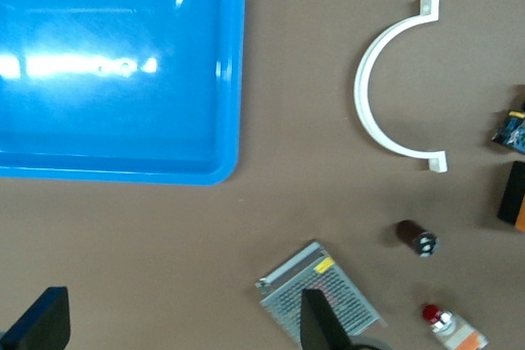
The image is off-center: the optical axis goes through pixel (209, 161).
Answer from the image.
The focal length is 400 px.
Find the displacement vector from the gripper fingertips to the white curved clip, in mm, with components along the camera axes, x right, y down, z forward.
(252, -235, 267)
